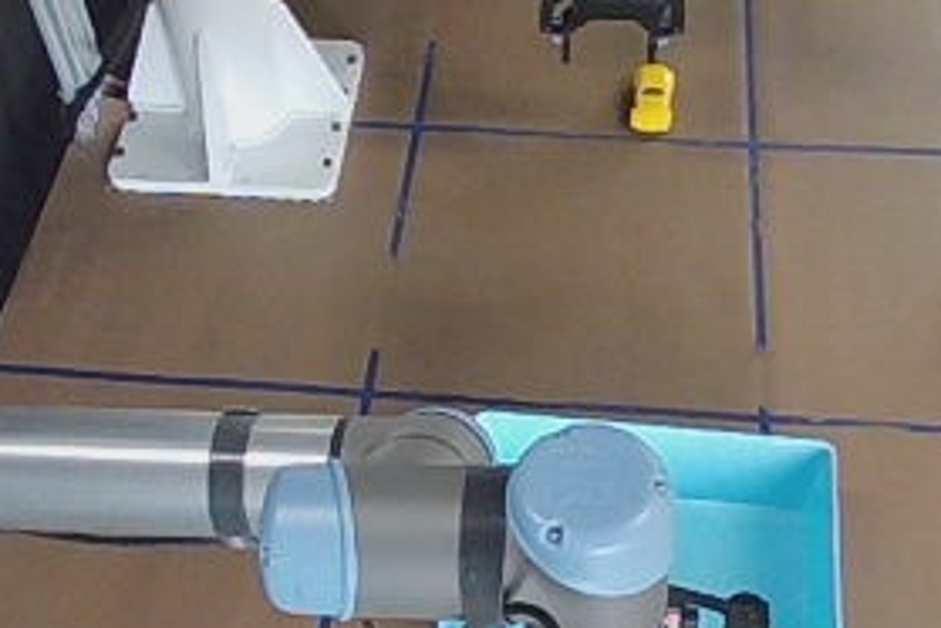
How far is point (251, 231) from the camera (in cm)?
138.5
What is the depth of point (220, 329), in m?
1.300
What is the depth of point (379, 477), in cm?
58.5
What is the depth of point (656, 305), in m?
1.321
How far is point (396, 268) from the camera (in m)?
1.353
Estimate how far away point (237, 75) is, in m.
1.366
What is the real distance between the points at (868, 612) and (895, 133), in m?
0.648
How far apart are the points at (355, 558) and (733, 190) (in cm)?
96.2
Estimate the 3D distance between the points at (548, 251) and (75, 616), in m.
0.614
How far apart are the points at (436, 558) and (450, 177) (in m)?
0.937
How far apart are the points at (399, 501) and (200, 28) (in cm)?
92.9
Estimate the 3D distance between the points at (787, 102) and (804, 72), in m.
0.069
